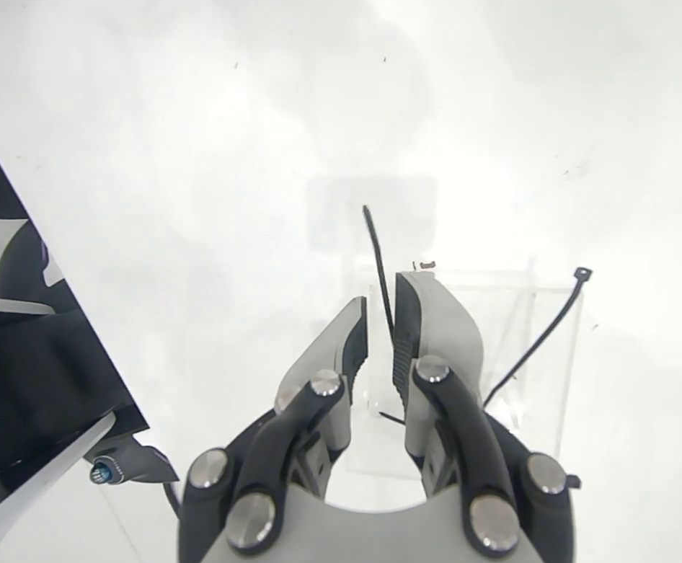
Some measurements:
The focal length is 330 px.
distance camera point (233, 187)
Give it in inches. 7.2
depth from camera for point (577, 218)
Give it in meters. 0.141
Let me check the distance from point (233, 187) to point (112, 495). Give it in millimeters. 1520
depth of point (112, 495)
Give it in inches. 48.2
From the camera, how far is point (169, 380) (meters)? 0.214
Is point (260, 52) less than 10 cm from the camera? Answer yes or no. no
